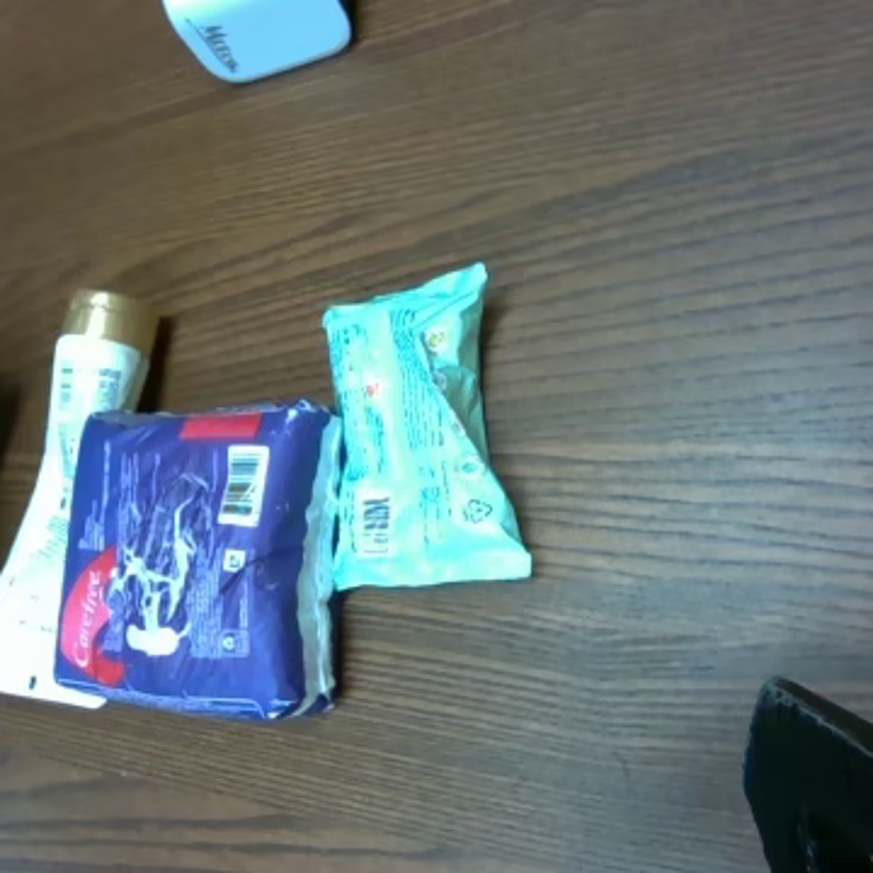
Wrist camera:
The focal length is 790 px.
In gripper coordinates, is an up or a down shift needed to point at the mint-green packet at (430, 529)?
down
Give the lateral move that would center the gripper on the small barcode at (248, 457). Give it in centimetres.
5 centimetres to the left
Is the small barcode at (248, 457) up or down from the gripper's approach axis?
down
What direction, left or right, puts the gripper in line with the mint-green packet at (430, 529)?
right
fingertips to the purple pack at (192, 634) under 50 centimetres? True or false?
true
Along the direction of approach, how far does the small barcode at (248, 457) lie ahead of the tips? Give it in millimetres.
217 millimetres
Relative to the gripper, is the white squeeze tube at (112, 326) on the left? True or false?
true
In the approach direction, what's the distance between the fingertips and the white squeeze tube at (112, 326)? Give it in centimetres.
31 centimetres
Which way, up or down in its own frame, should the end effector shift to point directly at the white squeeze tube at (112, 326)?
down
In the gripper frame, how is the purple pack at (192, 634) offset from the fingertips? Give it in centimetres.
7 centimetres to the left, then 13 centimetres down, then 18 centimetres forward
